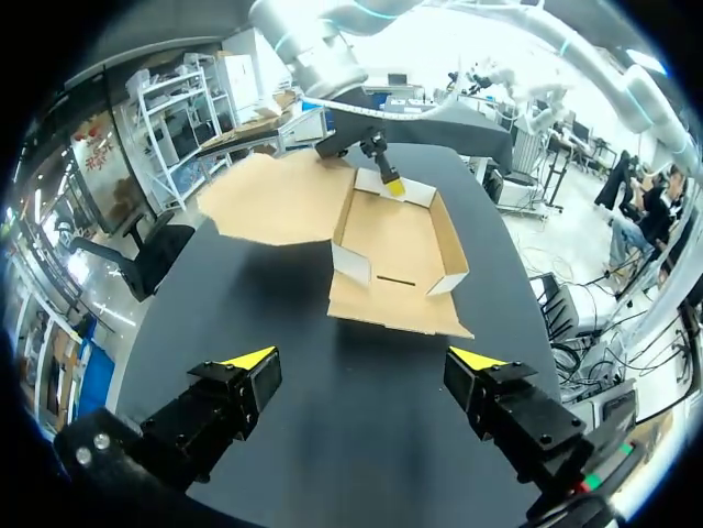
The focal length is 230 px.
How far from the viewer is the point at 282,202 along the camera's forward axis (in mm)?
260

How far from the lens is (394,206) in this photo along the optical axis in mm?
368

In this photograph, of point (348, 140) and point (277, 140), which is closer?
point (348, 140)

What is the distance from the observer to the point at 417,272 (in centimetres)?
28.0

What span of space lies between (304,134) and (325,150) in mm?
3566

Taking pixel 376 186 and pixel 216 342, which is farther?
pixel 376 186

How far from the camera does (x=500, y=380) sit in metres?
0.066

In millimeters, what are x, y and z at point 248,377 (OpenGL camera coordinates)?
(-44, -41, -75)

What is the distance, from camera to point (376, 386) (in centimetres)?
23.4

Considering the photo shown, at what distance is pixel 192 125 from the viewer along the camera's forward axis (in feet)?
6.169

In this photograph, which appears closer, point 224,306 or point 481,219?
point 224,306

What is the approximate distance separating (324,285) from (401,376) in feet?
0.549

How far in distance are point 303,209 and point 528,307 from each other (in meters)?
0.340

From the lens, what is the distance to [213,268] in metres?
0.380

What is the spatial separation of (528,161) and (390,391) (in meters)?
2.073

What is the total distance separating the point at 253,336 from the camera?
0.932 ft

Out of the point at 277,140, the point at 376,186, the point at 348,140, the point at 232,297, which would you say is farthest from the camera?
the point at 277,140

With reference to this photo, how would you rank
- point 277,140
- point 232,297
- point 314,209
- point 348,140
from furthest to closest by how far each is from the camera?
point 277,140 → point 232,297 → point 348,140 → point 314,209

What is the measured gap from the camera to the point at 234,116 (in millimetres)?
2496

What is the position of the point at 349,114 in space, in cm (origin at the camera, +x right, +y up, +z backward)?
(-1.7, 22.1, -27.1)

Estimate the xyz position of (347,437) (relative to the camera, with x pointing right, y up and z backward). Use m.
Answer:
(-0.015, -0.173, -0.198)

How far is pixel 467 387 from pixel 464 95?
13.125 feet

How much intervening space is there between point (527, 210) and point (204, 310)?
6.728ft
